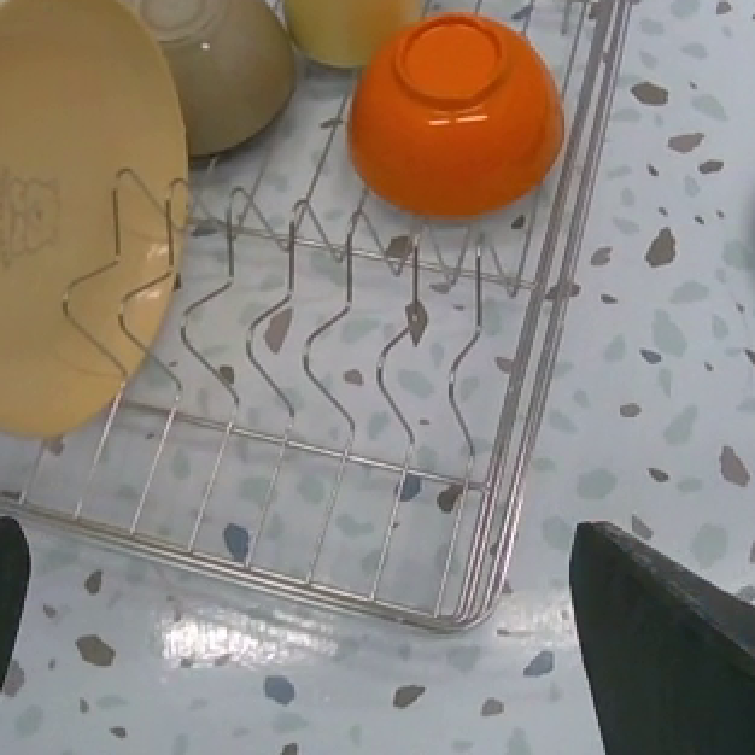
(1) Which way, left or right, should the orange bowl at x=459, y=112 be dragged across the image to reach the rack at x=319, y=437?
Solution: left
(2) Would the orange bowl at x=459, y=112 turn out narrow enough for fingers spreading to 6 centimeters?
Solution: no
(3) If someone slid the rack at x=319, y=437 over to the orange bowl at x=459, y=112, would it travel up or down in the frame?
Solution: up
